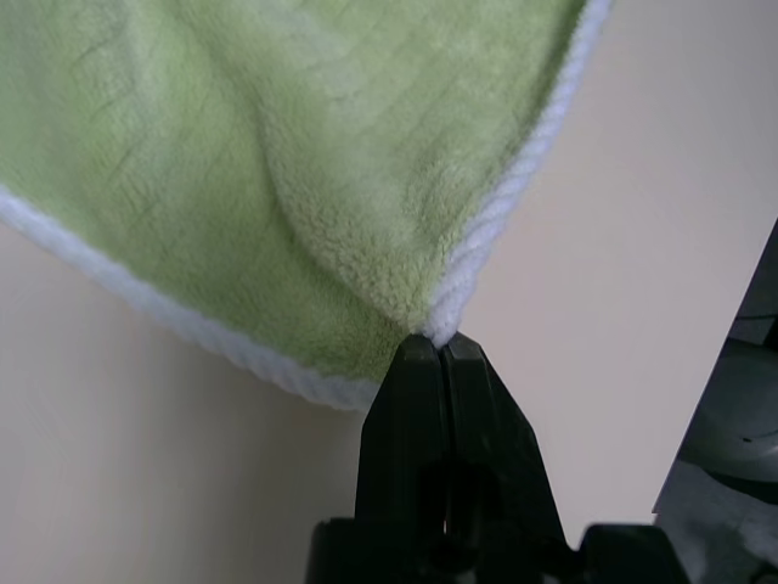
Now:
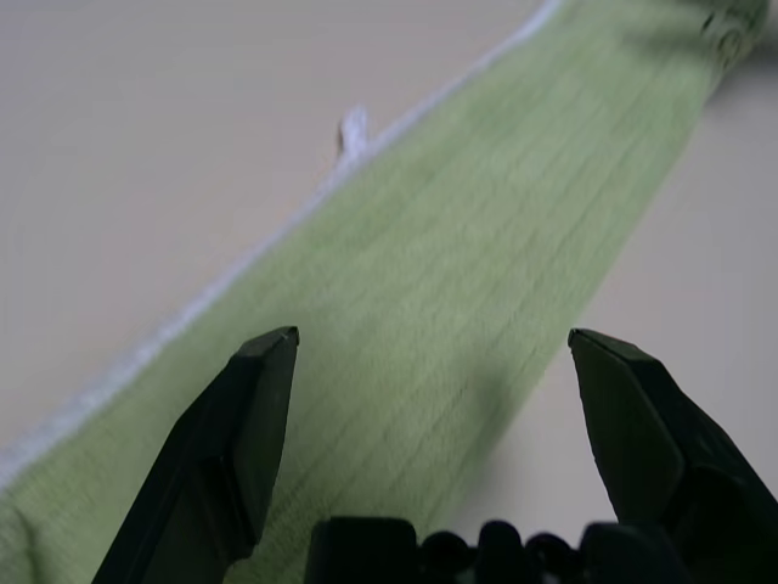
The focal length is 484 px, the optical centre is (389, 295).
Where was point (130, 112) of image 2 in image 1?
out of view
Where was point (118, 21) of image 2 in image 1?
out of view
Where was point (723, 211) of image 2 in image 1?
out of view
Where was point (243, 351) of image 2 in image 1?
on the gripper
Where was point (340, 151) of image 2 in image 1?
out of view
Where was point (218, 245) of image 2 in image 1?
out of view
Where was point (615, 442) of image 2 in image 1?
on the gripper
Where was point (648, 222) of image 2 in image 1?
out of view
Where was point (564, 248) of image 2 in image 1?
out of view
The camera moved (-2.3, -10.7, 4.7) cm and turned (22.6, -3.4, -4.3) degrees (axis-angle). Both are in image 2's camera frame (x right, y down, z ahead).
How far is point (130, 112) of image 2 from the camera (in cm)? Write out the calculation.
In image 1: out of view, so can't triangulate
Estimated depth ≈ 23.1 cm
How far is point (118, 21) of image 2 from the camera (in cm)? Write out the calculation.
In image 1: out of view, so can't triangulate
Estimated depth ≈ 26.2 cm
